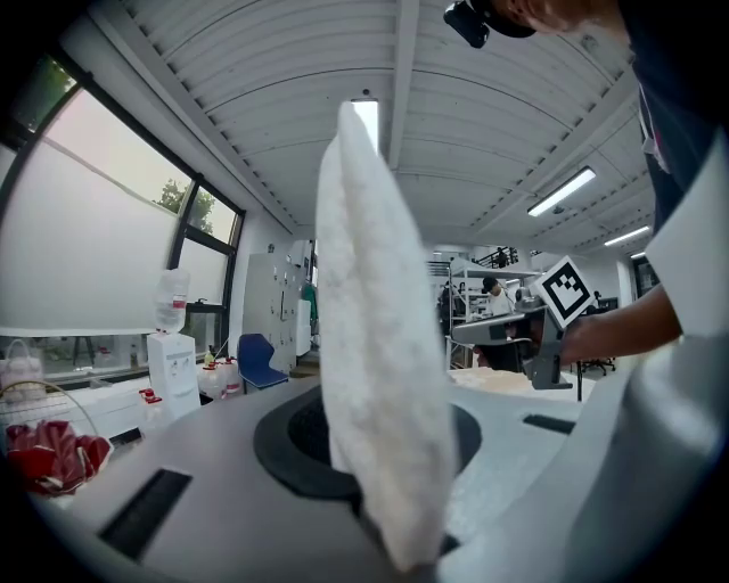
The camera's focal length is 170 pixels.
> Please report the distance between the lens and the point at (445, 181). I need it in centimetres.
Roughly 208 cm.
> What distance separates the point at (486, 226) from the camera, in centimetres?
Roughly 279 cm.
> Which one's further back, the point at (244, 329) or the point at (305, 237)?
The point at (305, 237).
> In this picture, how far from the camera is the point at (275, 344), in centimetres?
Roughly 214 cm.
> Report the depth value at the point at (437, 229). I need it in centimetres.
Roughly 338 cm.
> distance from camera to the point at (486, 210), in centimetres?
Roughly 260 cm.
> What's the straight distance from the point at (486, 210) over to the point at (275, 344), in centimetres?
Roughly 415 cm.
